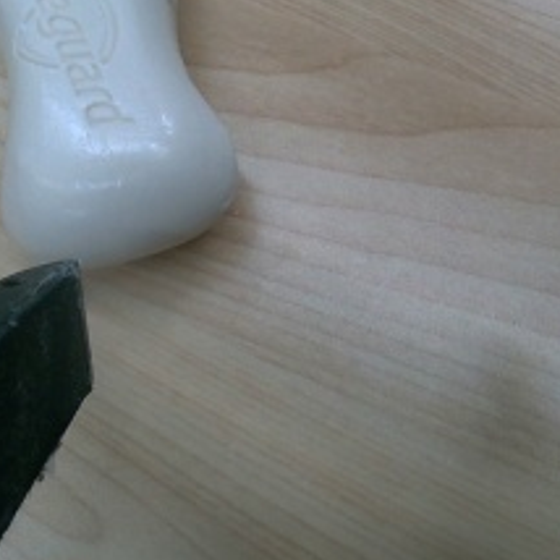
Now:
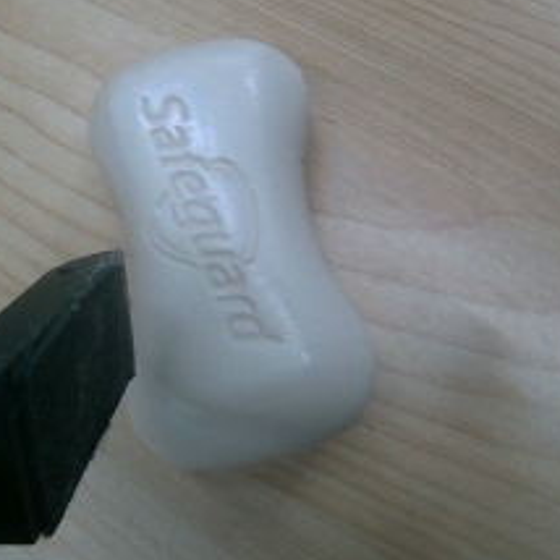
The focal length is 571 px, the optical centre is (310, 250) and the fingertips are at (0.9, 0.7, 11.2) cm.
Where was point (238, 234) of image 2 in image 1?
[97, 40]
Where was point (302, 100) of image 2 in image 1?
out of view
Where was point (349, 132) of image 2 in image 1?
out of view
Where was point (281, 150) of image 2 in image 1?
out of view
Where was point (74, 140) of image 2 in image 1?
out of view
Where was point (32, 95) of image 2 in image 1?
out of view
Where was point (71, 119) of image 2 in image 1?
out of view
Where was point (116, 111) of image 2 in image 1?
out of view
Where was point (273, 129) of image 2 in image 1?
out of view
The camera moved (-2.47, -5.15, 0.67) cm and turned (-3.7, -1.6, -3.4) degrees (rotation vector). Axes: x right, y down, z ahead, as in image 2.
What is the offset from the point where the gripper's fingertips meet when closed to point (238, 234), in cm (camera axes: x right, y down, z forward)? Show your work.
Match in image 1: (97, 40)
Lens distortion: small
Without the rotation = (97, 40) rotated by (3.7, 1.6, 3.4) degrees = (124, -13)
Disparity in y = -13 − 234 = -247 px
Pixels from centre = -13 − 250 = -263 px
Depth = (focal length × move down − pixels from centre × move ahead) ÷ disparity = (571 × (-5.15) − (-263) × 0.67) ÷ (-247) = (-2940.65 − (-176.21)) ÷ (-247) = -2764.44 ÷ (-247) = 11.2 cm
Right of the camera = (x − centre x) × depth ÷ focal length = (238 − 310) × 11.2 ÷ 571 = -1.4 cm
Down from the camera = (y − centre y) × depth ÷ focal length = (234 − 250) × 11.2 ÷ 571 = -0.3 cm
From the fingertips = (right, down, depth) − fingertips = (-1.4, -0.3, 11.2) − (0.9, 0.7, 11.2) = (-2.3, -1.0, 0.0) cm
Between the fingers? maybe
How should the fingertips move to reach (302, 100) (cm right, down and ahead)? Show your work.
Match in image 1: out of view, so can't triangulate
Depth by eye ≈ 12.8 cm
Right of the camera = (x − centre x) × depth ÷ focal length = (302 − 310) × 12.8 ÷ 571 = -0.2 cm
Down from the camera = (y − centre y) × depth ÷ focal length = (100 − 250) × 12.8 ÷ 571 = -3.4 cm
From the fingertips = (right, down, depth) − fingertips = (-0.2, -3.4, 12.8) − (0.9, 0.7, 11.2) = (-1.1, -4.1, 1.6) cm
Between the fingers? no
